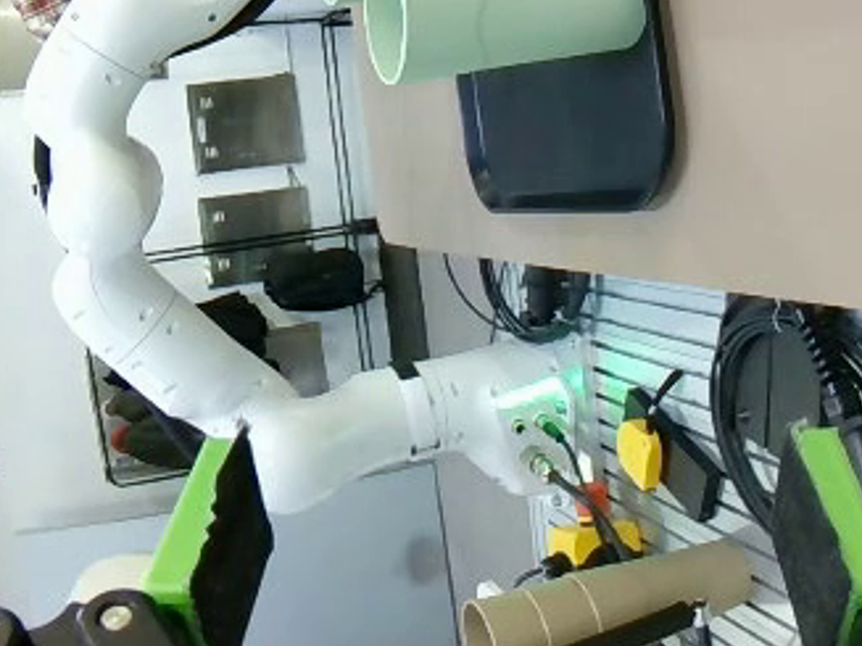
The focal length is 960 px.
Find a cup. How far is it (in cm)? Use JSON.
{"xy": [452, 9], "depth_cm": 51.2}
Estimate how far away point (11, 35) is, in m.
3.90
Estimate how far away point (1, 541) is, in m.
3.97
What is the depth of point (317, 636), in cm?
431.9
